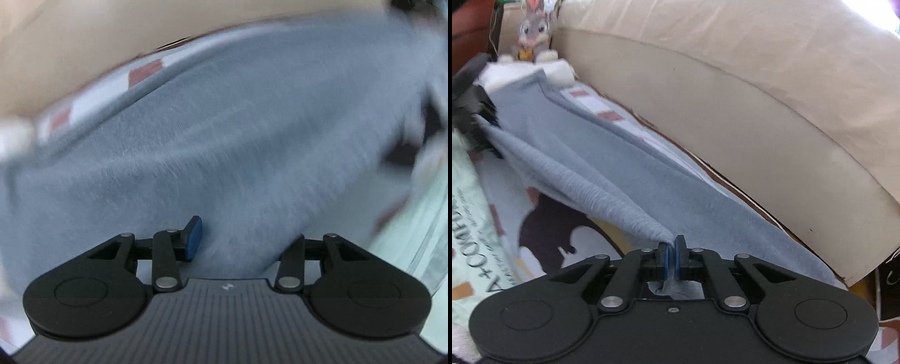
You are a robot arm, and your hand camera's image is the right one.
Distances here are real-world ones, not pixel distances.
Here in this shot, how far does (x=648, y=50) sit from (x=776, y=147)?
0.437 m

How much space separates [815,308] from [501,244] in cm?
31.0

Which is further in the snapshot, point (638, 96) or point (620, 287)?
point (638, 96)

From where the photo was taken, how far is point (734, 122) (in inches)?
17.08

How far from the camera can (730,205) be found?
37.6cm

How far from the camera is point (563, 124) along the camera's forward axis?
1.445ft

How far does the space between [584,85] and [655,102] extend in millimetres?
365

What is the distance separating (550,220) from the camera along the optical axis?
26.4 centimetres

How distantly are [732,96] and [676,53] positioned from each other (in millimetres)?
195

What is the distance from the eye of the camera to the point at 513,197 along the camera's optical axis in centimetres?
25.8

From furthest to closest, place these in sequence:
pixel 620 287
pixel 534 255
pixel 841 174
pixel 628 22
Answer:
pixel 628 22
pixel 841 174
pixel 534 255
pixel 620 287

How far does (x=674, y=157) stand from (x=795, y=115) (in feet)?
0.965

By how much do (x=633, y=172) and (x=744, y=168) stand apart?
25.1 cm

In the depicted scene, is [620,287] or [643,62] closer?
[620,287]

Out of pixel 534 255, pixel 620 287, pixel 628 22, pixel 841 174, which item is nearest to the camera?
pixel 620 287

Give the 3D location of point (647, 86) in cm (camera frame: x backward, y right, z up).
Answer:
(-54.9, -7.0, 30.2)

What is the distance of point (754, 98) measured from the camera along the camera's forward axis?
0.381 metres

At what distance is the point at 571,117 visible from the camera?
18.51 inches

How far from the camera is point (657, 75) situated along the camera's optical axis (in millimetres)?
512

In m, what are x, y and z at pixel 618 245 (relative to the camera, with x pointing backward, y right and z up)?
(-0.279, -0.075, -0.078)

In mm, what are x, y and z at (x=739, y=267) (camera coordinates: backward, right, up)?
(-82, 30, -34)

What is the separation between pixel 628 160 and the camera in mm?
424

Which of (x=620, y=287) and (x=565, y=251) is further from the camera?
(x=565, y=251)
